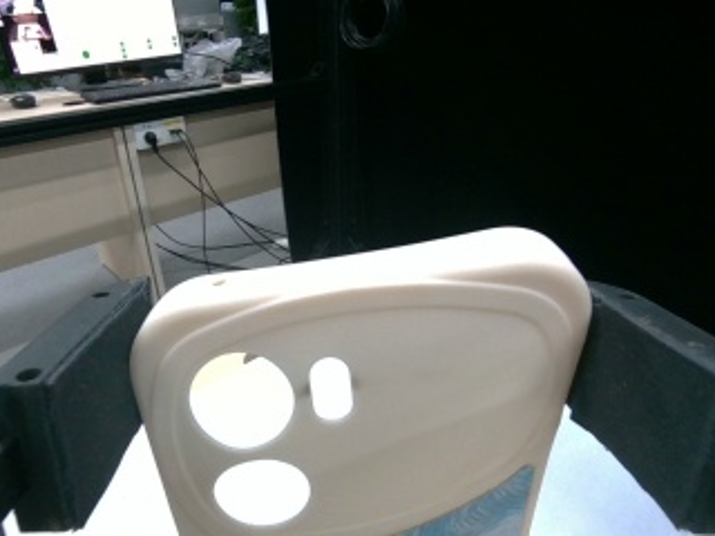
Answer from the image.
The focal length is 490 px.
Distance from camera: which is greater, the spot at pixel [523, 94] or the spot at pixel [452, 365]?
A. the spot at pixel [523, 94]
B. the spot at pixel [452, 365]
Answer: A. the spot at pixel [523, 94]
Distance from camera: which is greater, the spot at pixel [678, 298] or the spot at pixel [287, 63]?
A. the spot at pixel [678, 298]
B. the spot at pixel [287, 63]
Answer: B. the spot at pixel [287, 63]
Distance from camera: which is greater, the spot at pixel [103, 300] or the spot at pixel [561, 121]?
A. the spot at pixel [561, 121]
B. the spot at pixel [103, 300]
Answer: A. the spot at pixel [561, 121]
Give an estimate of the distance between the spot at pixel [561, 121] and the spot at pixel [682, 224].
A. 24.4 inches
B. 51.1 inches
C. 11.6 inches
Answer: C. 11.6 inches
